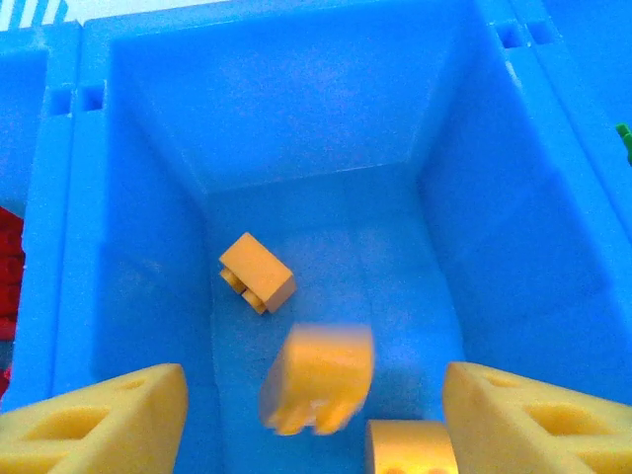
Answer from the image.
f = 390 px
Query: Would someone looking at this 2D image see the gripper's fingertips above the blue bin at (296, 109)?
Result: No.
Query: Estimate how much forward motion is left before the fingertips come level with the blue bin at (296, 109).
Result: About 0.115 m, forward only.
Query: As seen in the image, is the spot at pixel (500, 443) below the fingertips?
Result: Yes.
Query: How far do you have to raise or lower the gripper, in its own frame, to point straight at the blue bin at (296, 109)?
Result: It's 0.048 m up in the gripper's frame.
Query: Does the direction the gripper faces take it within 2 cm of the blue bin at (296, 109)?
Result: no
